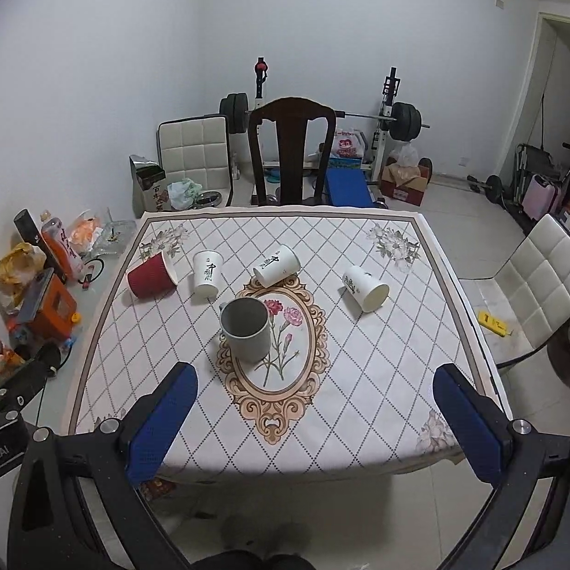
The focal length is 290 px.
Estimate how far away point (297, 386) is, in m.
0.49
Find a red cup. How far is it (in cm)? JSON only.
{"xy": [153, 277], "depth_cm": 55.2}
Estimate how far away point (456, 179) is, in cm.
266.5
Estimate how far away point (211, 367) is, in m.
0.49
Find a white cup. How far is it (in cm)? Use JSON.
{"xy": [369, 291], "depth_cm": 56.0}
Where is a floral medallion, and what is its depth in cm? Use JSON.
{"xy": [271, 392], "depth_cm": 47.5}
